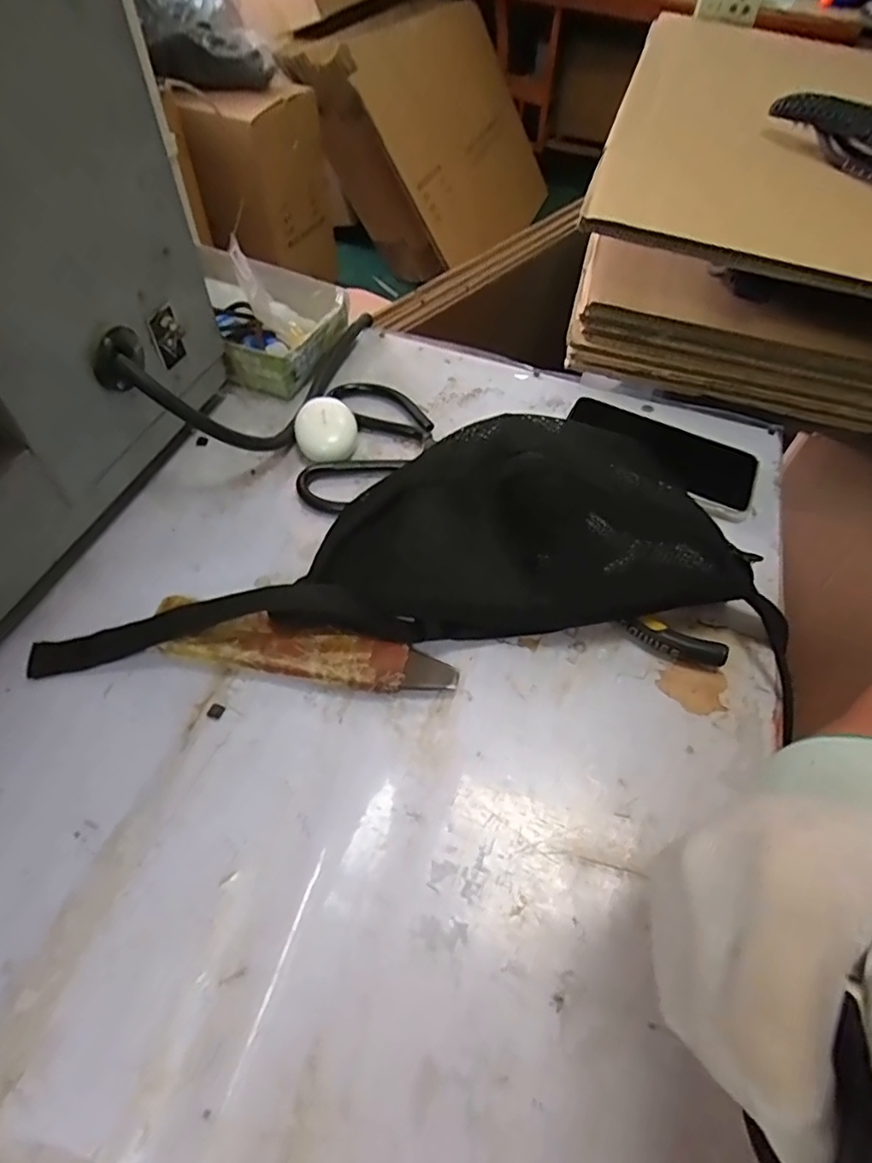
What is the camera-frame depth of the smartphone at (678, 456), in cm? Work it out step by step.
Edge pixels: (568, 417), (755, 485)
True size parallel to the image plane ≈ 16.3 cm
Size in pixels = √((755 - 568)² + (485 - 417)²) = 199 px
Focal length ≈ 600 px
Depth = focal length × true size / size in pixels = 600 × 16.3 / 199 = 49.1 cm
